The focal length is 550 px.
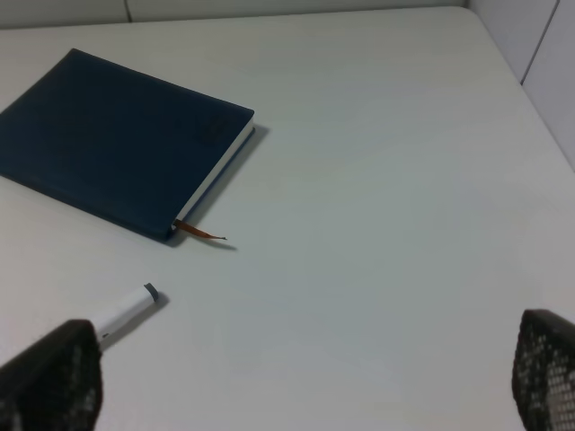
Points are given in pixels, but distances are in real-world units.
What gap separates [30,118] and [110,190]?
0.403ft

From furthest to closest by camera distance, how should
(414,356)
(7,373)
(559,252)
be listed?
(559,252), (414,356), (7,373)

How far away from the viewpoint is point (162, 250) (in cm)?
44.2

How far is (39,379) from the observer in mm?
99

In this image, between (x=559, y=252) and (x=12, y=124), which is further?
(x=12, y=124)

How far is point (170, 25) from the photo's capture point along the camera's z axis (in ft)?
2.12

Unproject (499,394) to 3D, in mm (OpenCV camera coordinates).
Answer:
(141, 120, 372)

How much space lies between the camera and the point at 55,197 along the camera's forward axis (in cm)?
46.6

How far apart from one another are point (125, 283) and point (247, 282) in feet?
0.31

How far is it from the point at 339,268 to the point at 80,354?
33.3 cm

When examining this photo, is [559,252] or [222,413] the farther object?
[559,252]

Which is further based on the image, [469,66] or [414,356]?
[469,66]

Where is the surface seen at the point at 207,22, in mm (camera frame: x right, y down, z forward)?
(-97, -229, 652)

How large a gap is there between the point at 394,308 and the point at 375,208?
0.10 meters

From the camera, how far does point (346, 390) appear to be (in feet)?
1.22

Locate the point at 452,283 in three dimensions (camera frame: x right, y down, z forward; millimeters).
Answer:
(127, 52, 429)

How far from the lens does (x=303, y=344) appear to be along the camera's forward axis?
0.39 m

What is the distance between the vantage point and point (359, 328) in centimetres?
40.2

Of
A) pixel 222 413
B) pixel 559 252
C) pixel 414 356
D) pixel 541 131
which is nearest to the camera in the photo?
pixel 222 413

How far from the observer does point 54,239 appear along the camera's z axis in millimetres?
445

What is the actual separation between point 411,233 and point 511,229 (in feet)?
0.28

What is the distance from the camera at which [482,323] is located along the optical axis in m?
0.41

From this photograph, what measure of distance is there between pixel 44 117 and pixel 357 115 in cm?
29.9
